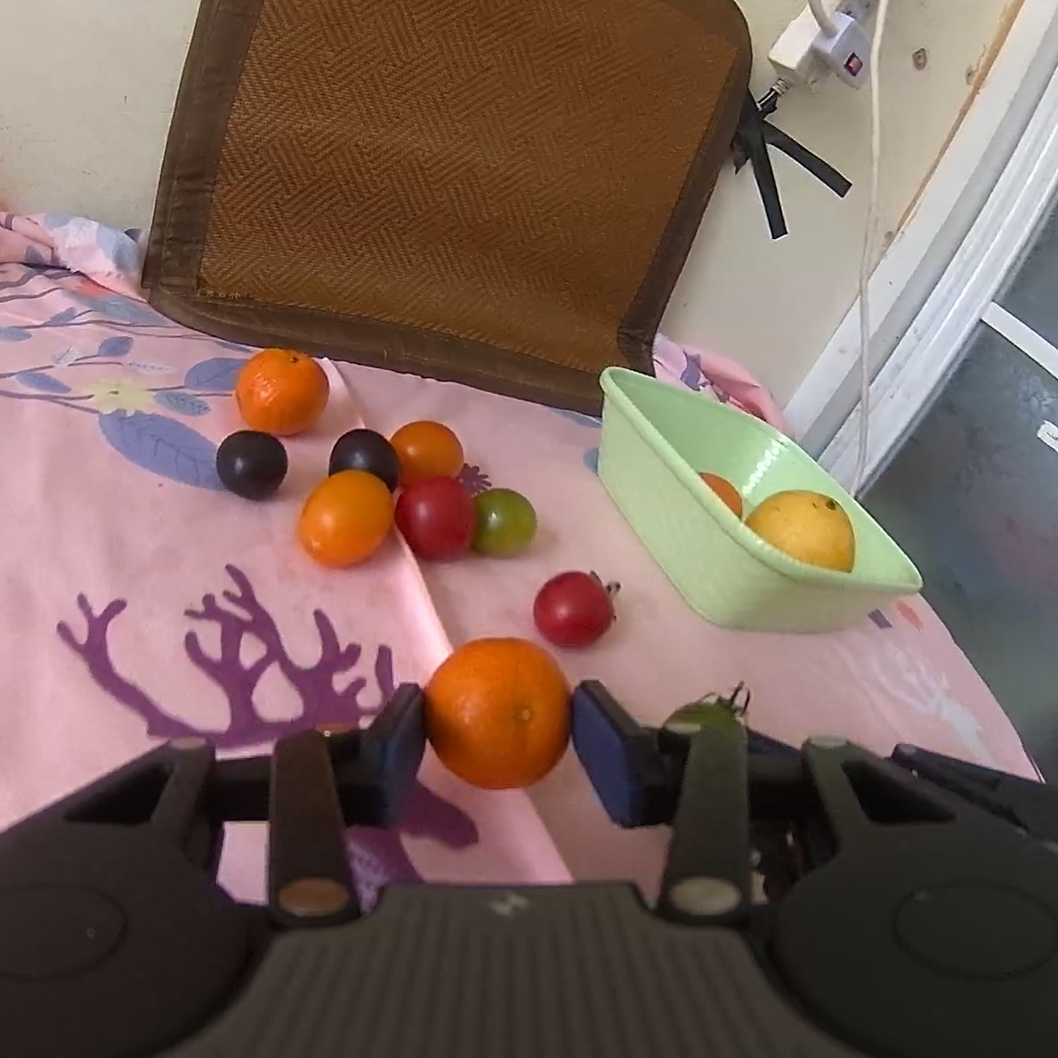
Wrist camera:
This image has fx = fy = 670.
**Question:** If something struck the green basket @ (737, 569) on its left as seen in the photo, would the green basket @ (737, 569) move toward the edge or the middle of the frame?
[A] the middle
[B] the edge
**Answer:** B

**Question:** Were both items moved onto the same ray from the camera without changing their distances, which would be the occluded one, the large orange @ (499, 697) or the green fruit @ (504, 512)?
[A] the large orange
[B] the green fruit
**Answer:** B

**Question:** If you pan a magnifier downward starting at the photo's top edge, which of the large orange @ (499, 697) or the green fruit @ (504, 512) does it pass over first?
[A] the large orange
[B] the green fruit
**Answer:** B

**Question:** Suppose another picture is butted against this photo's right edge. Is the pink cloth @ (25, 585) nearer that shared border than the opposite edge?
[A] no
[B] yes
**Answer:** A

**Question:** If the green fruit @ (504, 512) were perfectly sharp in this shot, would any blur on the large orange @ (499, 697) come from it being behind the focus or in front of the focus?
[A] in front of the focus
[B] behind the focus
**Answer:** A

